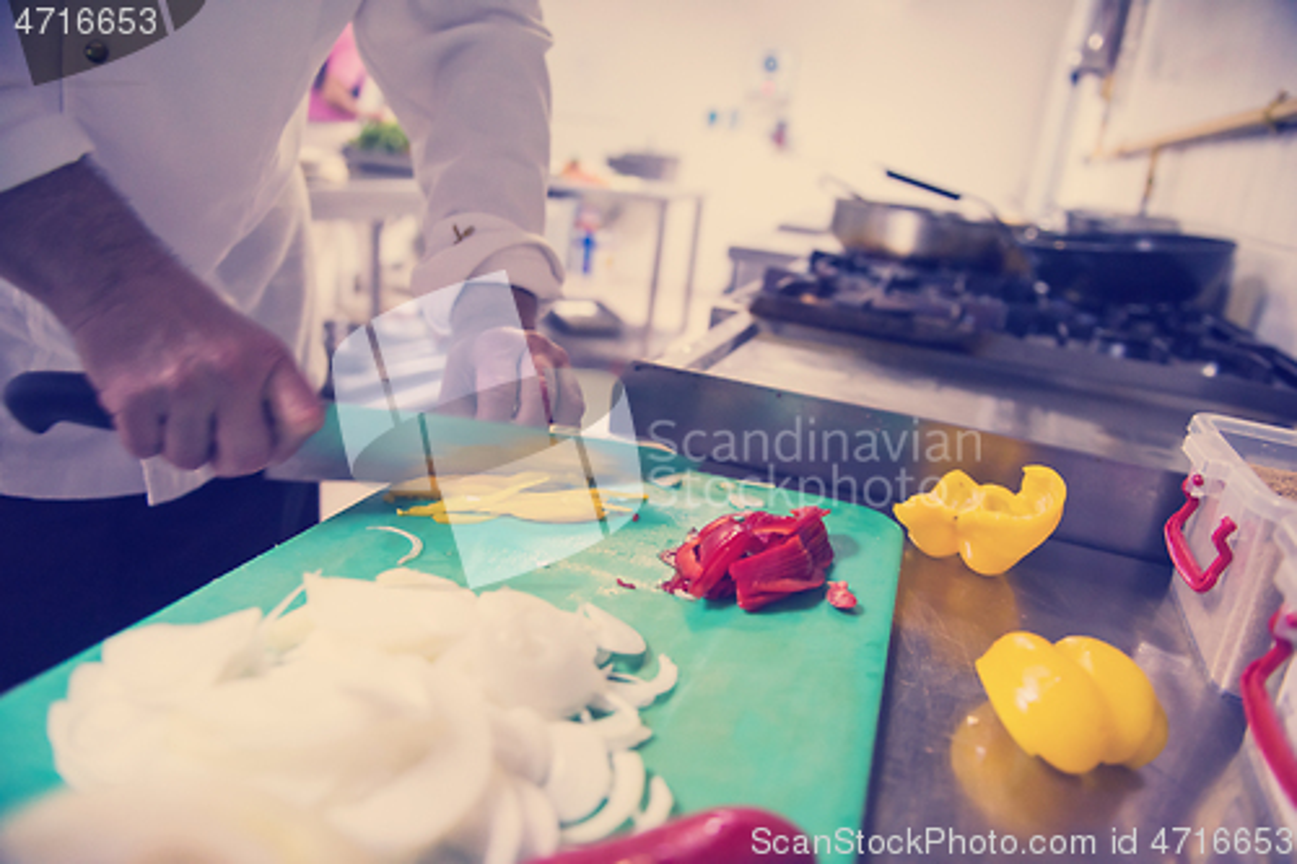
1. Please tell me the depth of the red pepper piece @ 704,841 as seen from the camera. Roughly is fine.
0.34 m.
2. how far is the onion slice @ 613,803 from the chopped red bell pepper @ 753,556 in real life
Roughly is fine.
0.20 m.
3. Could you figure out which of the chopped red bell pepper @ 753,556 and the onion slice @ 613,803 is farther away?
The chopped red bell pepper.
4. how far away is the surface at 1106,483 from the camera in this shot
Roughly is fine.
0.67 m.
